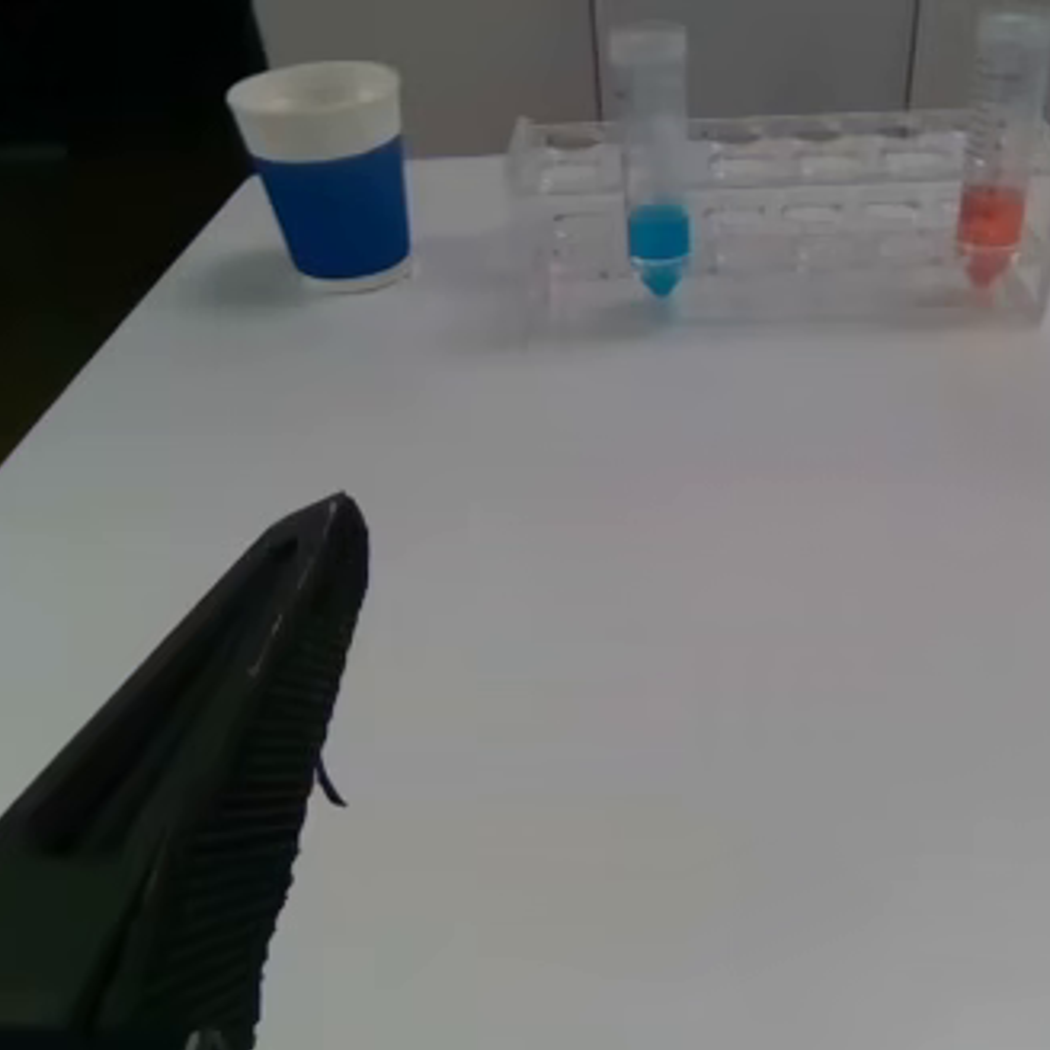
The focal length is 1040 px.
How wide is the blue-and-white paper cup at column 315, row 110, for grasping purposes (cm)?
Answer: 6.3 centimeters
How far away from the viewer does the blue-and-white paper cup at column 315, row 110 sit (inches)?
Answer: 17.7 inches
